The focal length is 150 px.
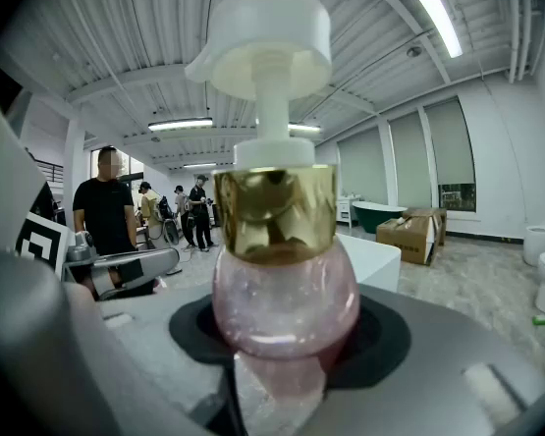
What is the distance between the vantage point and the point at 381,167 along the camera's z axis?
287.9 cm

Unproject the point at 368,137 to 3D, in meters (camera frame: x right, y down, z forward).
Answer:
(2.435, -2.034, 2.996)

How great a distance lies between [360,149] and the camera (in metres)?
3.313

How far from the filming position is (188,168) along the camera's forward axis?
18.779ft

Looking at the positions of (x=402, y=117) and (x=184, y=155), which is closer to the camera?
(x=402, y=117)

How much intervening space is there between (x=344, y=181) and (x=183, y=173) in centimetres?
634.8

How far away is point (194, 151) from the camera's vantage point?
4.568 m

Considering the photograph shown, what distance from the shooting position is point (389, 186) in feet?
8.845

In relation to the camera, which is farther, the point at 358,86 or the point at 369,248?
the point at 358,86

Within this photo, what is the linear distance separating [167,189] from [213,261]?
15.968 ft

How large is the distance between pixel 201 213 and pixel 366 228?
3.831 metres

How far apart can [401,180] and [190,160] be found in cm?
631.5

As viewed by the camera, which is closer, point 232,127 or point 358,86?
point 358,86

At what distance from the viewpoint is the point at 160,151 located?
389.4 cm

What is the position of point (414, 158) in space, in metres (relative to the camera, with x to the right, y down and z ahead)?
(2.883, -1.171, 2.080)

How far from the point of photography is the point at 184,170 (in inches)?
229.06

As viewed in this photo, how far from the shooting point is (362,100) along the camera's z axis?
7.208 feet

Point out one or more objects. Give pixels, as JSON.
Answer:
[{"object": "gold collar", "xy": [275, 212]}]
